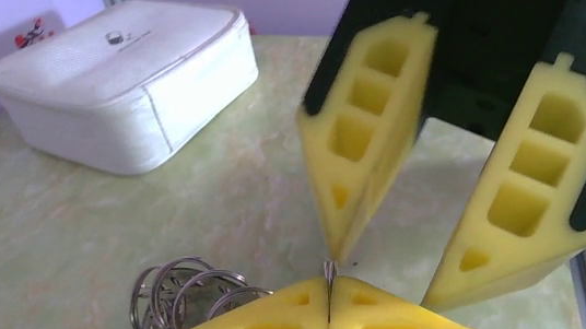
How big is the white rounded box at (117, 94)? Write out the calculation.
Real size ≈ 29.6 cm
Endpoints: (24, 139), (248, 32)
Size in pixels = √((248 - 24)² + (139 - 32)²) = 248 px
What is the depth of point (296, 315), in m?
0.07
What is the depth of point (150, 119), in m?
0.44
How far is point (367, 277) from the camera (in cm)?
33.3
